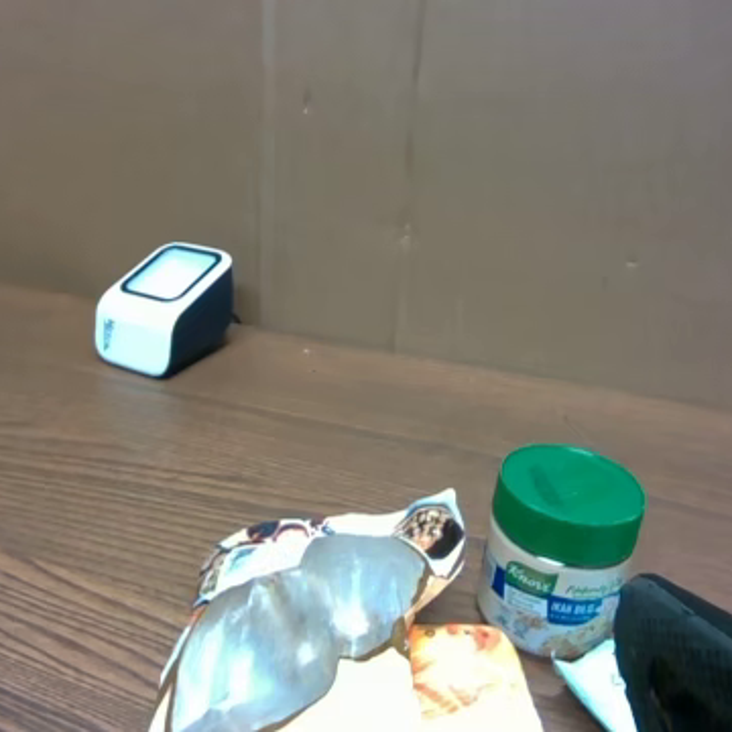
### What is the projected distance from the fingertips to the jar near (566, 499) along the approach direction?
About 0.17 metres, forward only.

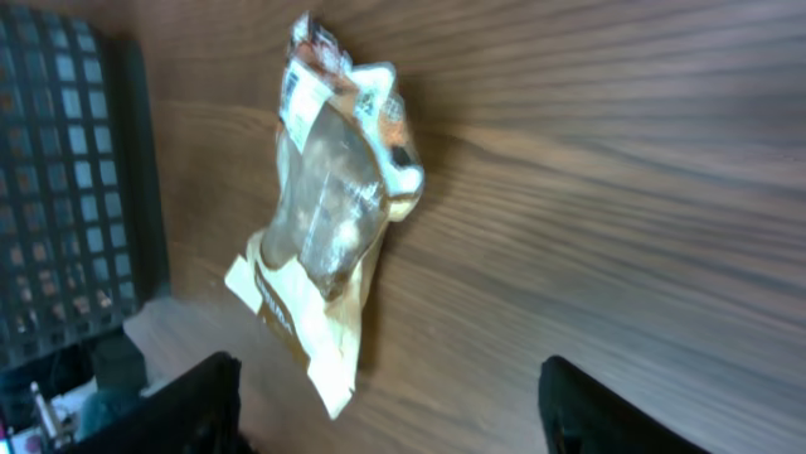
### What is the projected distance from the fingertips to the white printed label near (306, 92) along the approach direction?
About 0.17 metres, forward only.

